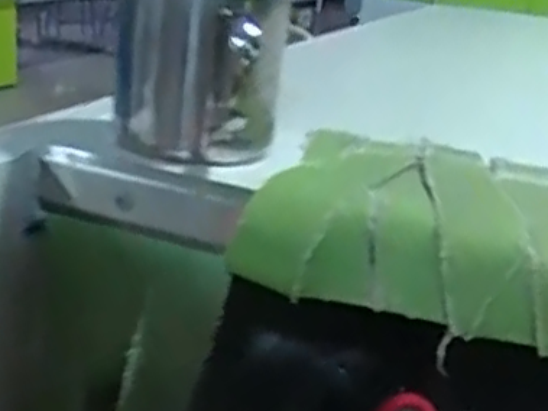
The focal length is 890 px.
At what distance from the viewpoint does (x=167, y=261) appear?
1.423ft

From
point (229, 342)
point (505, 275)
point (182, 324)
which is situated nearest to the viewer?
point (505, 275)

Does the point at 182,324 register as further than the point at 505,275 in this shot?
Yes

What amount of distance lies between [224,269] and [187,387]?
0.216ft

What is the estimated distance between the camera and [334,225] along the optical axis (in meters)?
0.38

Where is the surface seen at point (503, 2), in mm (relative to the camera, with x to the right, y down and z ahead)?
(444, -393, 1728)

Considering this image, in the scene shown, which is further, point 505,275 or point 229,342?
point 229,342

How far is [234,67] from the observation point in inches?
15.66

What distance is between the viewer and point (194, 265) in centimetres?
41.7

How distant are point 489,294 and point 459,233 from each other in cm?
2.8

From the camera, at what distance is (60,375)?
0.48 metres

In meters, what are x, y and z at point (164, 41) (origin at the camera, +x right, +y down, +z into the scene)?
(-0.055, -0.082, 0.442)

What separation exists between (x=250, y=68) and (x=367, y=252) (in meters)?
0.10

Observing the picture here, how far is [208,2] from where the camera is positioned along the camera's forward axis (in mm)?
418

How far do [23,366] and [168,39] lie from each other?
0.19m

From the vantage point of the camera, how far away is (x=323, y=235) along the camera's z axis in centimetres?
38.0

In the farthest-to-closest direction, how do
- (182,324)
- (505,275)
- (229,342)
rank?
1. (229,342)
2. (182,324)
3. (505,275)

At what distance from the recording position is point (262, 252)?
1.257 feet

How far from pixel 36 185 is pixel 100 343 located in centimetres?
9.3

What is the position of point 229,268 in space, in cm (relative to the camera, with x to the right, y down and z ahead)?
(-2.0, 2.9, 40.3)

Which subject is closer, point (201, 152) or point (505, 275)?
point (505, 275)

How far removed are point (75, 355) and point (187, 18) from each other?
190 mm

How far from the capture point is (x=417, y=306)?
0.38m
